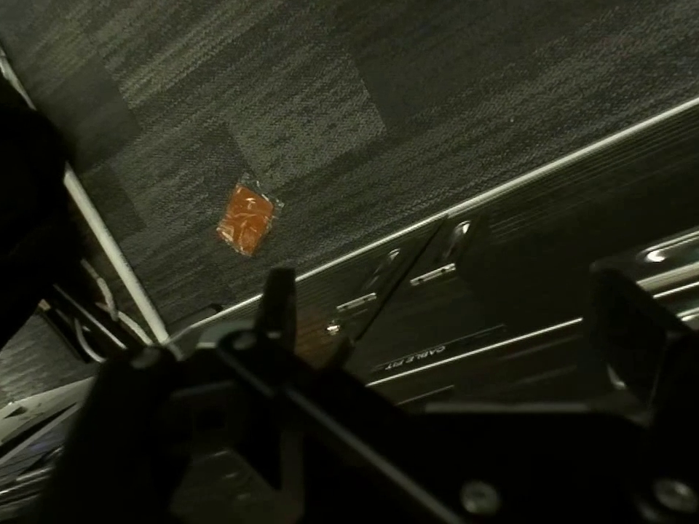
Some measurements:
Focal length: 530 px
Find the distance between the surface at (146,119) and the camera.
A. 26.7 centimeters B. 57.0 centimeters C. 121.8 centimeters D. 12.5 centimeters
C.
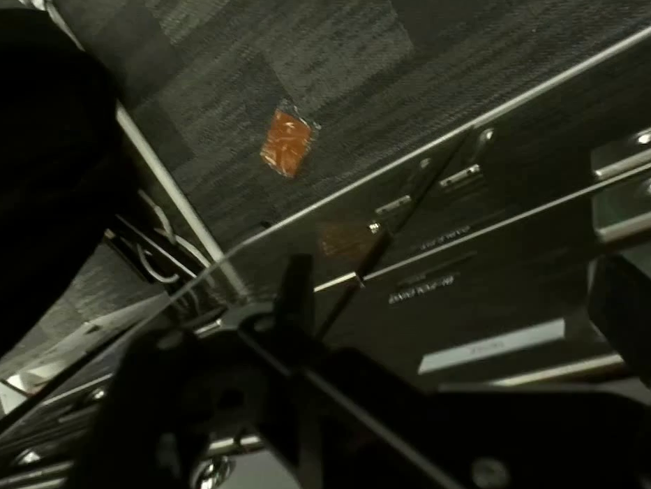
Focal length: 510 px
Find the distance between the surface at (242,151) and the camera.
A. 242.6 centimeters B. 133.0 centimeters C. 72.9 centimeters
B.
